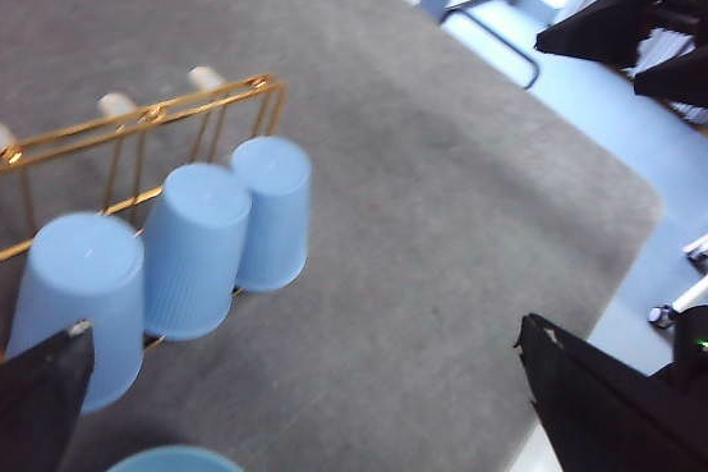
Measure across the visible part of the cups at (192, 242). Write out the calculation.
Physical size ≈ 12.9 cm
Endpoints: (177, 339), (206, 164)
Apparent size = sqrt((206 - 177)^2 + (339 - 164)^2) = 177 px
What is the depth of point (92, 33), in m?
0.69
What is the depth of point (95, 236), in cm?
32.0
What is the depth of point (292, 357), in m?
0.49
